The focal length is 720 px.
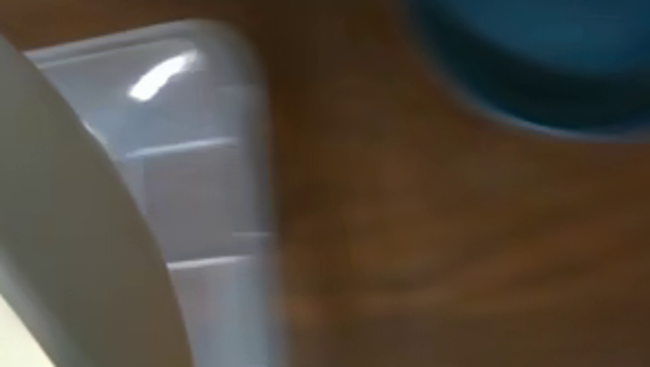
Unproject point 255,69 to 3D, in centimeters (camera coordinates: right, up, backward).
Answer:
(-4.1, 6.4, -41.6)

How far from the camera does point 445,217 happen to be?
1.290 feet

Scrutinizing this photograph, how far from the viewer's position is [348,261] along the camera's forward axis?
394 millimetres

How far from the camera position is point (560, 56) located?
0.400 metres

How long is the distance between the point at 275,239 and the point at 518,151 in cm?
13.3

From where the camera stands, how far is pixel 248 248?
400 millimetres

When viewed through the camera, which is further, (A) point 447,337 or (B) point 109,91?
(B) point 109,91

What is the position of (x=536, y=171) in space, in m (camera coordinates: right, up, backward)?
(0.105, 0.005, -0.393)

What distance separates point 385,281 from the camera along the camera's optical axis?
39.1 cm

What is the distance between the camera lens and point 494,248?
38.8 cm

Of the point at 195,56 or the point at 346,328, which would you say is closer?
the point at 346,328

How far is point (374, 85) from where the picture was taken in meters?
0.408

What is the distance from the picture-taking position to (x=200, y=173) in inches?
16.08

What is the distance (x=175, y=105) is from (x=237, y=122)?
3.9 centimetres

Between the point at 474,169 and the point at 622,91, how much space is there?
0.078 m

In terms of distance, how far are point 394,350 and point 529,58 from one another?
16.6 centimetres

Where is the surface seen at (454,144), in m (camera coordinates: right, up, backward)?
(0.065, 0.019, -0.399)

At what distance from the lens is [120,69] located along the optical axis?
16.69 inches

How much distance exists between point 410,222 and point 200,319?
12.6 cm

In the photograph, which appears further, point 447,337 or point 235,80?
point 235,80

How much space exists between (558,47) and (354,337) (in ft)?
0.594
